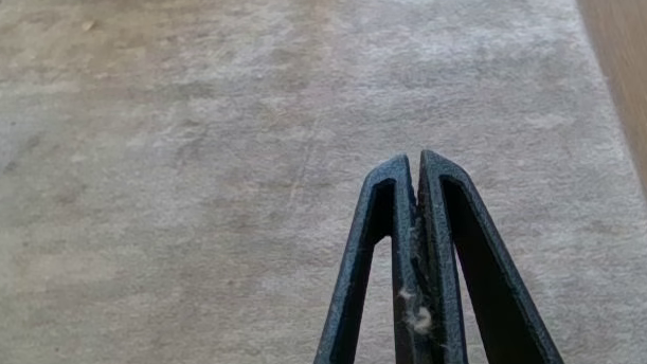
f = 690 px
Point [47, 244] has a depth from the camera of 36.6 in.
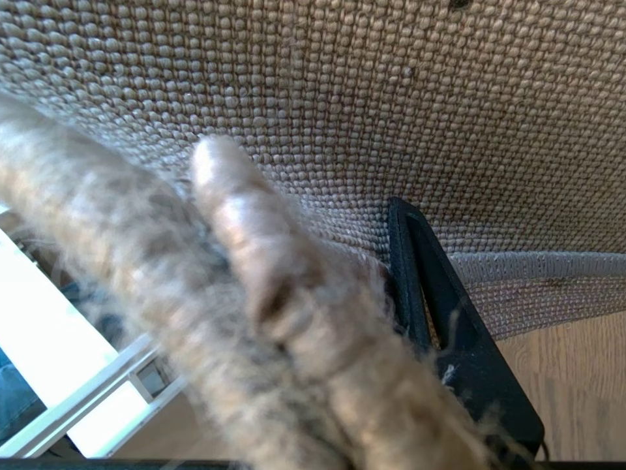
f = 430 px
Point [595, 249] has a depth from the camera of 5.6 in.
